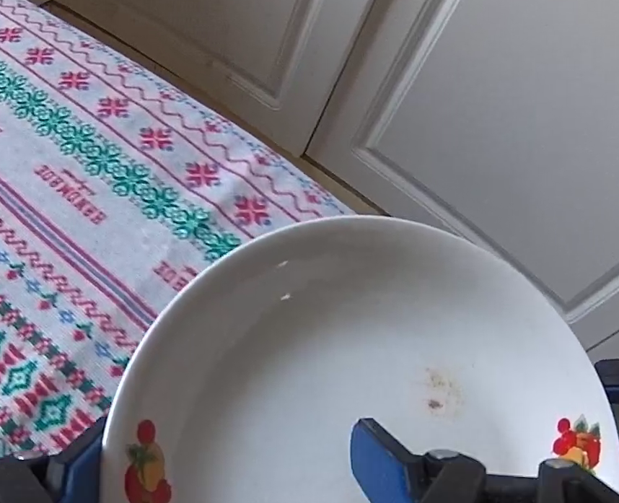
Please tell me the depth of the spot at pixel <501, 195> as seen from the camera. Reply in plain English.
From where the picture was taken, the spot at pixel <501, 195> is about 75.4 cm away.

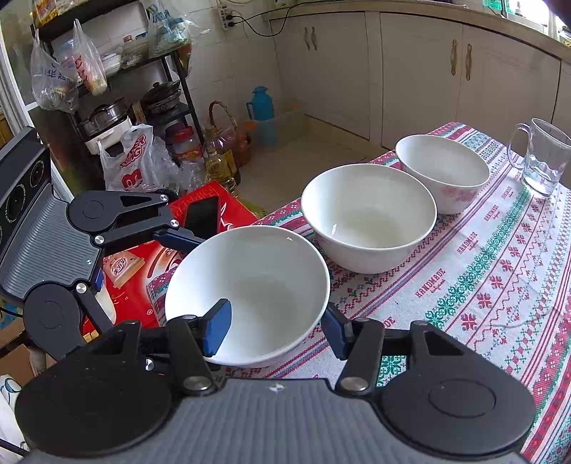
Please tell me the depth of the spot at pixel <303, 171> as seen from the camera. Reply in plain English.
From where the picture was taken, the spot at pixel <303, 171> is about 134.0 cm away.

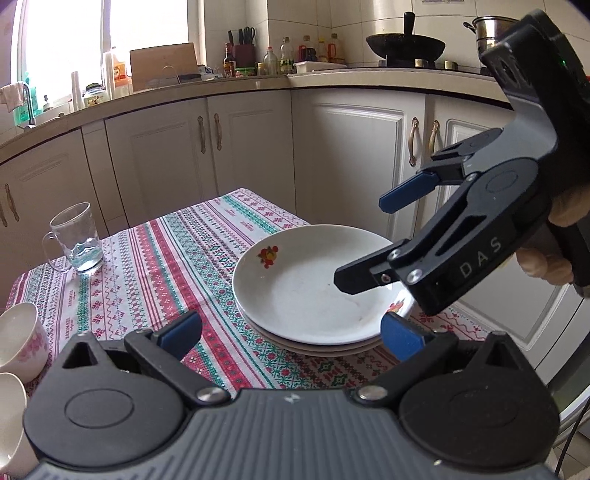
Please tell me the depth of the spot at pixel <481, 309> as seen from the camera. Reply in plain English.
From where the picture was taken, the spot at pixel <481, 309> is about 68.5 cm away.

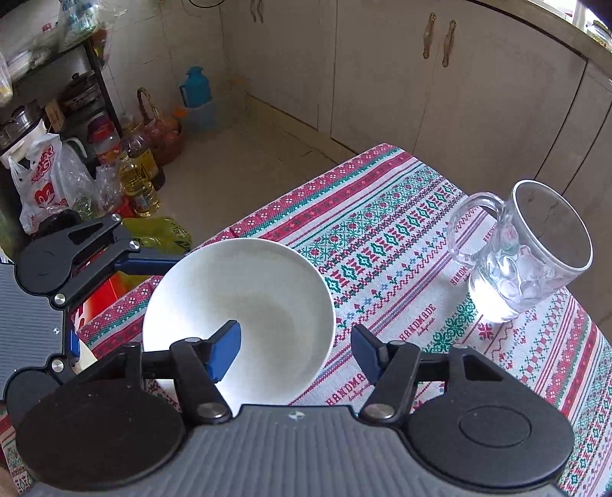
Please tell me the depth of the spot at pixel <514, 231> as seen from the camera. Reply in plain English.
From where the picture was taken, the spot at pixel <514, 231> is about 14.0 cm away.

